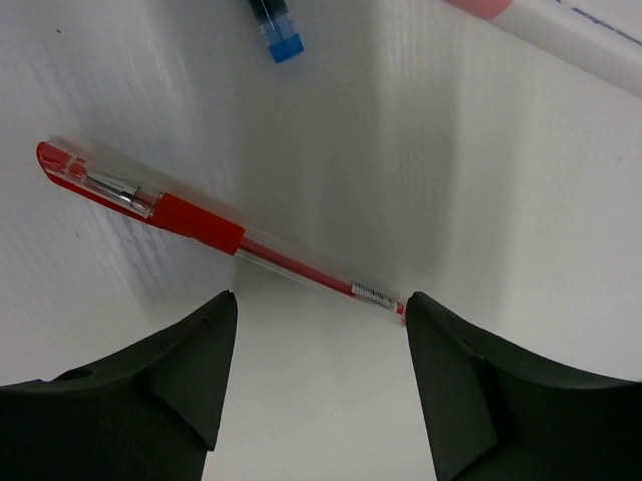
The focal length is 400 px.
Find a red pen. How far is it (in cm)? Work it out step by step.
Location: (150, 205)
Edges: (214, 246), (226, 220)
Apparent size = √((226 - 214)² + (246 - 220)²) = 29 px
Physical size ≈ 1.0 cm
Distance from the camera = focal length × physical size / apparent size = 400 × 1.0 / 29 = 13.8 cm
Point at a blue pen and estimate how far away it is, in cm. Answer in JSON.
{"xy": [286, 32], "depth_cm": 11.0}
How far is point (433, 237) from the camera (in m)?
0.15
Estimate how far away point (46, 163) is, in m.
0.12
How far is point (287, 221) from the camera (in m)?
0.14
